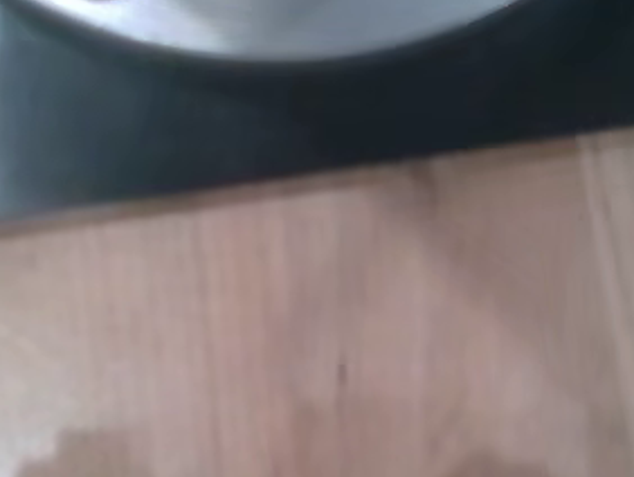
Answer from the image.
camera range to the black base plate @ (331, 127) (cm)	16.0
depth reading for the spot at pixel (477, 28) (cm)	15.9
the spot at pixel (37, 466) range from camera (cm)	17.6
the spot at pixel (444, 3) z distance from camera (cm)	15.5
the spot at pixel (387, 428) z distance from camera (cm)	17.6
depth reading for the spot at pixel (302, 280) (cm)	17.7
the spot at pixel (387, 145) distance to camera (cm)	16.2
